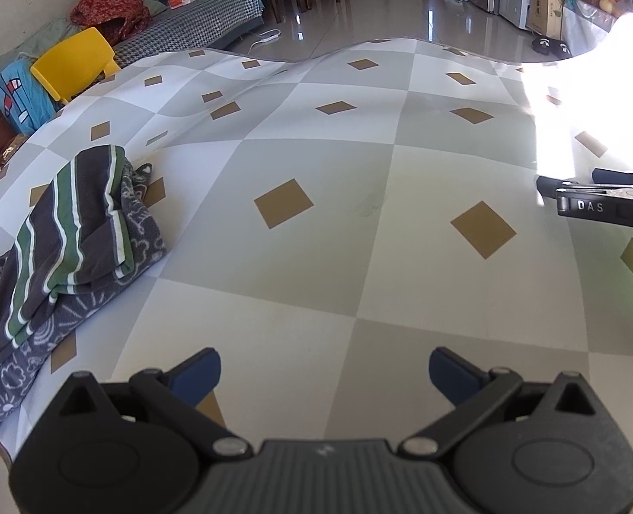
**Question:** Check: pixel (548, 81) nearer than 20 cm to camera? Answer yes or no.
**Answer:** no

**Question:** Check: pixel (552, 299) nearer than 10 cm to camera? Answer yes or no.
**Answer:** no

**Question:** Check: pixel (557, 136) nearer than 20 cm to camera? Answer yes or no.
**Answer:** no

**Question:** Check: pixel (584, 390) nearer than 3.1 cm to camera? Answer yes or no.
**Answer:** no

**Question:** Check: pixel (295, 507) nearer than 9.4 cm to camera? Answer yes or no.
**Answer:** yes

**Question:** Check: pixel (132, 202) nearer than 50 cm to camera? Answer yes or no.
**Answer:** yes

